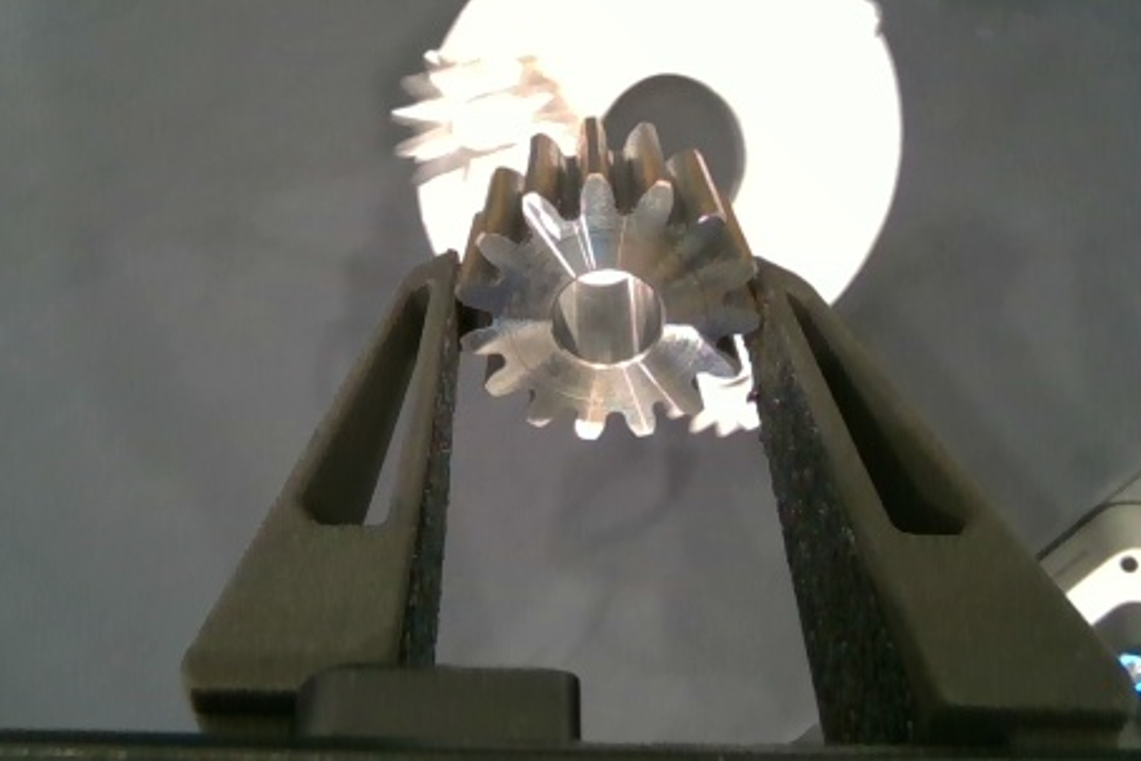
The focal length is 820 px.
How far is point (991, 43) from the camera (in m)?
0.247
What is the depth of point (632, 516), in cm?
27.9
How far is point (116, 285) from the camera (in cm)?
23.9
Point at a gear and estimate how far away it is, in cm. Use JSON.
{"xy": [609, 269], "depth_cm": 10.7}
